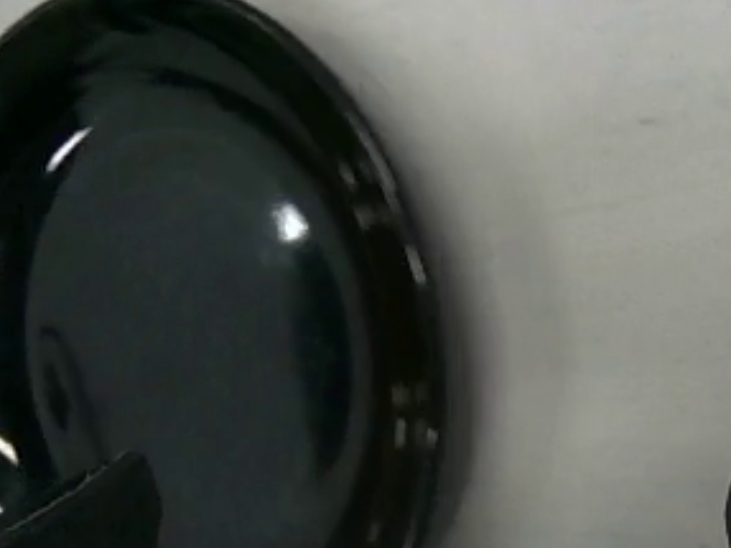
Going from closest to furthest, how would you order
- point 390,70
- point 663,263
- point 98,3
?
point 663,263
point 390,70
point 98,3

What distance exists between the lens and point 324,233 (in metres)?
0.19

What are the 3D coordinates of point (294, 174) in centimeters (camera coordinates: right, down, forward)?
(-1.3, -1.8, 19.2)

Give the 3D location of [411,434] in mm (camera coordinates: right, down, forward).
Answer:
(8, 28, 174)

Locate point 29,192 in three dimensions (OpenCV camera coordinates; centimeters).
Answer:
(-7.5, -1.8, 23.6)

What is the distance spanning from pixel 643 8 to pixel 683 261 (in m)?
0.04

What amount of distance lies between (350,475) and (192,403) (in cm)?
4.5

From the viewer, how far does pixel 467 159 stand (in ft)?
0.58

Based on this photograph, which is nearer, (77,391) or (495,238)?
(495,238)

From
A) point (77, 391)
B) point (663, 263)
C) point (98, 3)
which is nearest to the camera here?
point (663, 263)

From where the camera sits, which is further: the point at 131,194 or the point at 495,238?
the point at 131,194

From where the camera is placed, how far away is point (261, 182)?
0.20 metres

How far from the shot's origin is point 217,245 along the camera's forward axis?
8.15 inches

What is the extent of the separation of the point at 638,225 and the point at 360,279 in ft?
0.17

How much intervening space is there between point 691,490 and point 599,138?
5.9 cm

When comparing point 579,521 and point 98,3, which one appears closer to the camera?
point 579,521

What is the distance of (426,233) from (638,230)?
0.04 m

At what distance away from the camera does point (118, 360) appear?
0.746 feet

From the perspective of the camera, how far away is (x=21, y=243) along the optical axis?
23.9 centimetres

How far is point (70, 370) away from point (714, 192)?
0.15 metres

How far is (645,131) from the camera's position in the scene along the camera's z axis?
6.19 inches

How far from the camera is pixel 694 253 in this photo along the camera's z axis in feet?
0.50

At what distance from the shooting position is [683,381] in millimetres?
155
